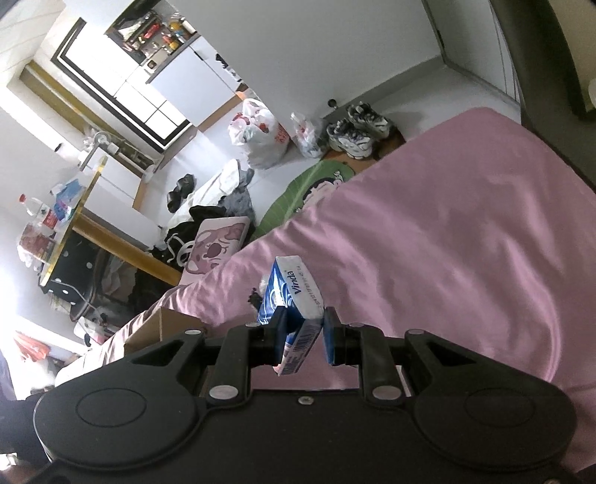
### Along the viewing direction, how far away is point (175, 95), in meters? Round it.
1.8

### i need the depth for point (123, 280)
(in meters) Round it.
1.3

### Does point (415, 89) lie beyond 0.45 m of the camera?
yep

